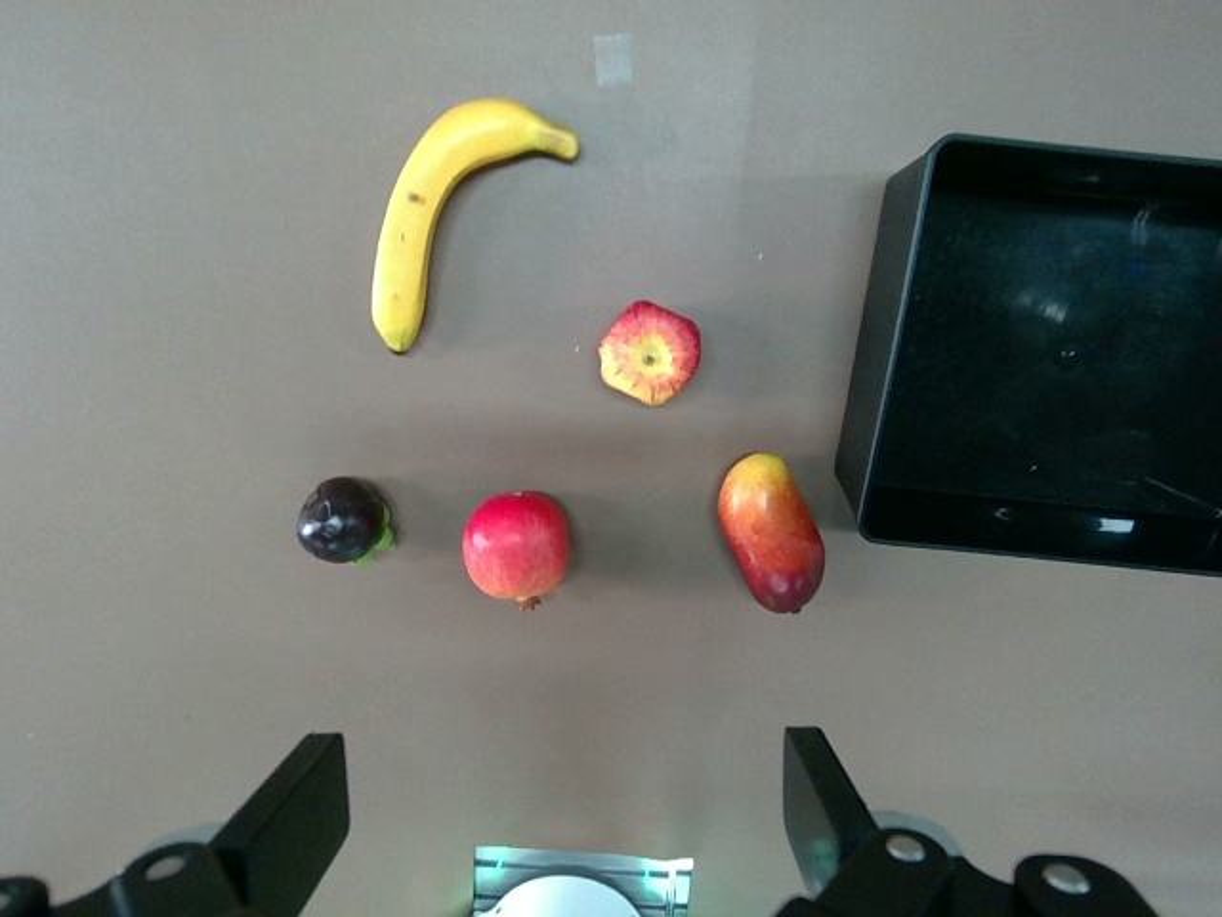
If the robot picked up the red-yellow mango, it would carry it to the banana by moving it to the left in the frame.
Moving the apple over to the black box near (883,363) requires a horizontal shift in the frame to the right.
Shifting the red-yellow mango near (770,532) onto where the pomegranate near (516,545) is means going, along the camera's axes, 17.5cm left, 0.9cm down and 0.0cm back.
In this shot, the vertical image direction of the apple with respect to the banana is down.
